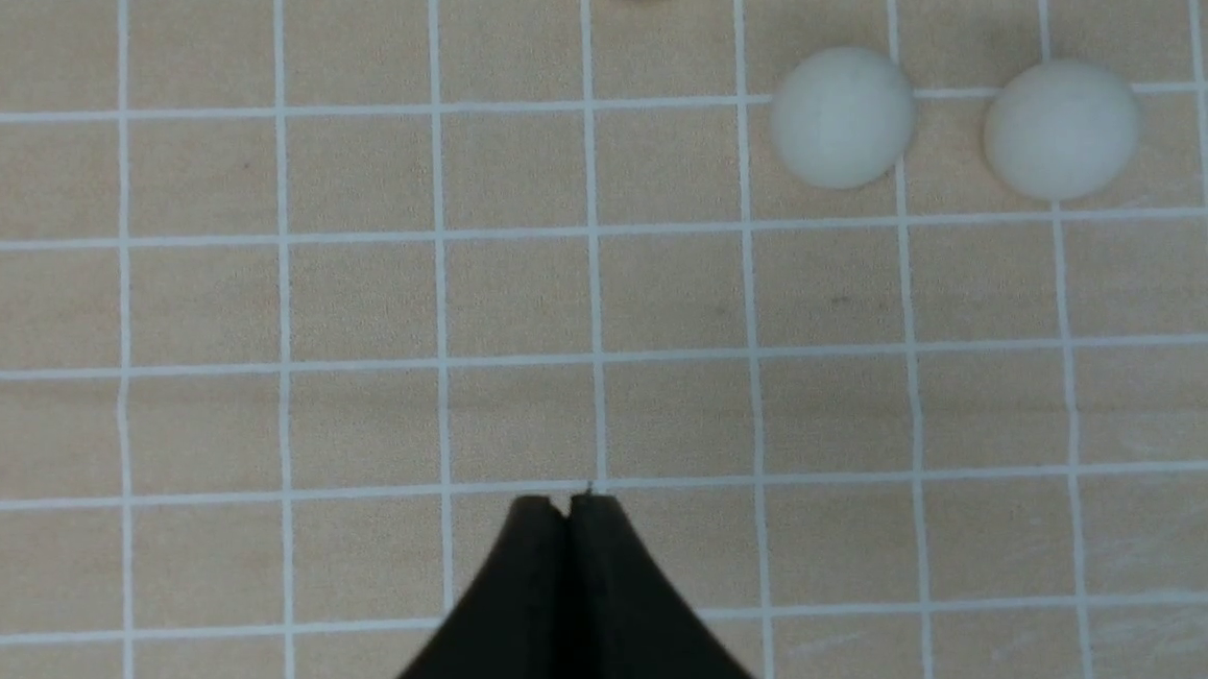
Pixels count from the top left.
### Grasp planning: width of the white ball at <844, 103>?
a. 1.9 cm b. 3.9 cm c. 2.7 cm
b

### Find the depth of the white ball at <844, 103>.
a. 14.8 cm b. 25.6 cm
b

